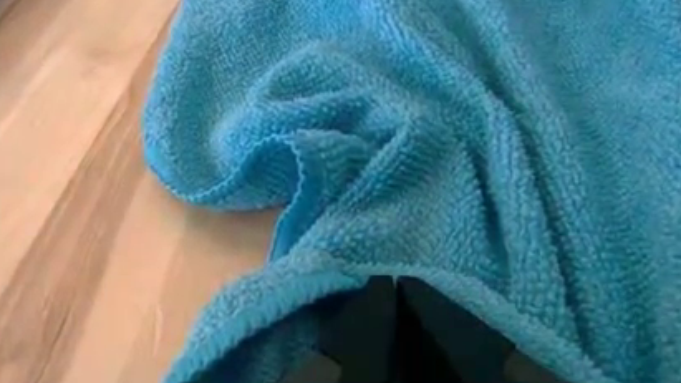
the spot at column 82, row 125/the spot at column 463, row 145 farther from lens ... the spot at column 82, row 125
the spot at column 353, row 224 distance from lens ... 0.114 m
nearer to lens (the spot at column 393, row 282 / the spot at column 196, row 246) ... the spot at column 393, row 282
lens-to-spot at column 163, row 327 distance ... 0.125 m
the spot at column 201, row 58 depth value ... 0.157 m
